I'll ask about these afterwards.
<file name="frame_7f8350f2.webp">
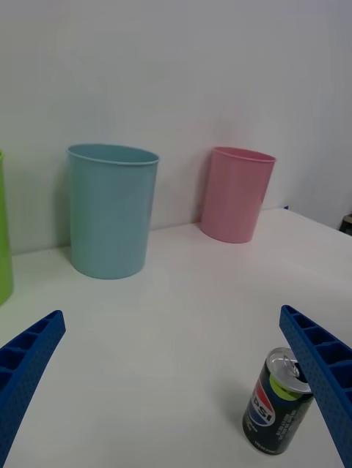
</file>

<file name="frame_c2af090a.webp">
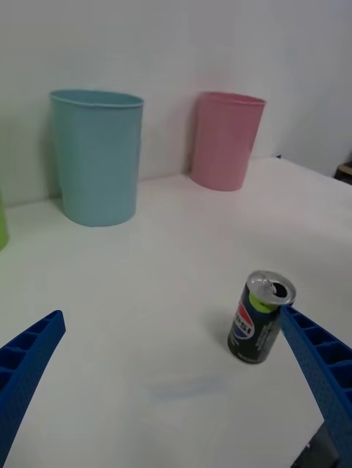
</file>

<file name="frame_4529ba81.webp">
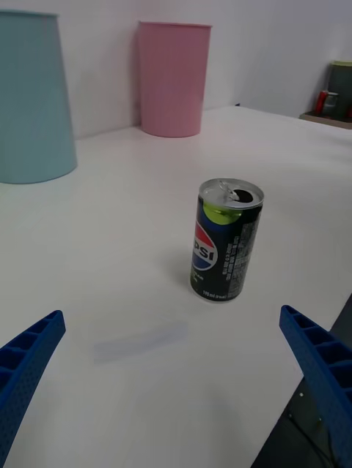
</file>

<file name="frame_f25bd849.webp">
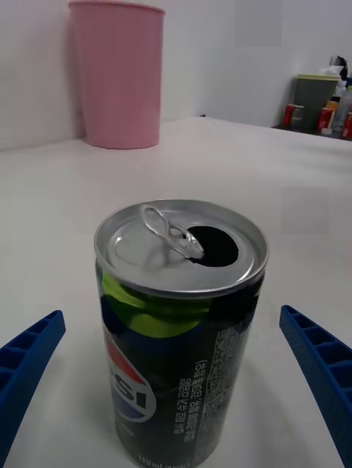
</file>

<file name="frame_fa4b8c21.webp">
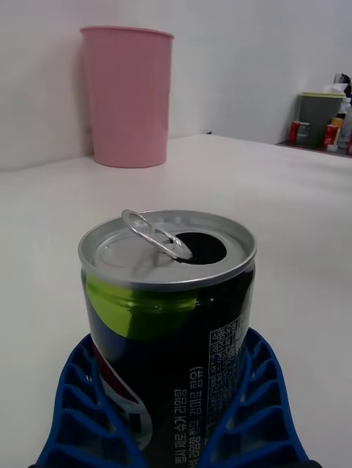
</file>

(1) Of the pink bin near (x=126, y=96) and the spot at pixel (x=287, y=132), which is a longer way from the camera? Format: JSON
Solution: {"result": "spot at pixel (x=287, y=132)"}
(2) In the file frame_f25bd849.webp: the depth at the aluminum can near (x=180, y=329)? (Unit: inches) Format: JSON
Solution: {"result_in": 2.9}
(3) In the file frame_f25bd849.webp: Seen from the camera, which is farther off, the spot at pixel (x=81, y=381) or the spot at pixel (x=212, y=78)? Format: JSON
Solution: {"result": "spot at pixel (x=212, y=78)"}
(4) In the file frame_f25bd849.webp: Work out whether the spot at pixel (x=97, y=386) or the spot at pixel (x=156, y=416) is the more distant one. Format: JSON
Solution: {"result": "spot at pixel (x=97, y=386)"}
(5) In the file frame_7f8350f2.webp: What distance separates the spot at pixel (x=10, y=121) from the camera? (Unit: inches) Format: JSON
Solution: {"result_in": 19.0}
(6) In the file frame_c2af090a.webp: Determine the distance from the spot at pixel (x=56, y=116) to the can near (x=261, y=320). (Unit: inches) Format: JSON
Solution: {"result_in": 17.0}
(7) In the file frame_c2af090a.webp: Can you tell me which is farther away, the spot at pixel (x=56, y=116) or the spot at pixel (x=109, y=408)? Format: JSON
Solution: {"result": "spot at pixel (x=56, y=116)"}
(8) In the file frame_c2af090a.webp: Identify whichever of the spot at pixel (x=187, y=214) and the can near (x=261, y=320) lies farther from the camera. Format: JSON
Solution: {"result": "spot at pixel (x=187, y=214)"}
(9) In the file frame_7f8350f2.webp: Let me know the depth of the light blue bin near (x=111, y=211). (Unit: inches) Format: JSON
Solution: {"result_in": 19.2}
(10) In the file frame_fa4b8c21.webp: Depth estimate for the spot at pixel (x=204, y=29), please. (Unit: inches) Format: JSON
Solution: {"result_in": 29.9}
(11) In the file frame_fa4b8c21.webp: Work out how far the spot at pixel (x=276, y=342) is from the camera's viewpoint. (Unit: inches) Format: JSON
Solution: {"result_in": 7.8}
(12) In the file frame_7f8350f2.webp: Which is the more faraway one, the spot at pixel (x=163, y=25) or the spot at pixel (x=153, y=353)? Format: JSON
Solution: {"result": "spot at pixel (x=163, y=25)"}
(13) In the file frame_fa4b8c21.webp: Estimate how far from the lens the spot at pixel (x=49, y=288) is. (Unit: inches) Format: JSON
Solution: {"result_in": 9.5}
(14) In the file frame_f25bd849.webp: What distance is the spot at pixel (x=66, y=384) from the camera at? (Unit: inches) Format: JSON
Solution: {"result_in": 6.1}
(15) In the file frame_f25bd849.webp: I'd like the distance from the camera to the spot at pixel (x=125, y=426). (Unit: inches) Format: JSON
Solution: {"result_in": 4.5}
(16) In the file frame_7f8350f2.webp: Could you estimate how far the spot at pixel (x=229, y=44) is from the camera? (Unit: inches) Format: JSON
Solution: {"result_in": 26.0}
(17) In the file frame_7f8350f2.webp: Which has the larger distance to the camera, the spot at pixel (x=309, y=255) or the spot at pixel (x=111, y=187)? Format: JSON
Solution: {"result": "spot at pixel (x=309, y=255)"}
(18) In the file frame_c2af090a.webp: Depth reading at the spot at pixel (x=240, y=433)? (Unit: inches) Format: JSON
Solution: {"result_in": 10.9}
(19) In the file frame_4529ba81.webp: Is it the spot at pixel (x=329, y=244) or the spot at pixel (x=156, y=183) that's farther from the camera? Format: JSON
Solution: {"result": "spot at pixel (x=156, y=183)"}
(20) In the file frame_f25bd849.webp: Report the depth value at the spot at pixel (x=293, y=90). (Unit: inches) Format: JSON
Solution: {"result_in": 56.0}
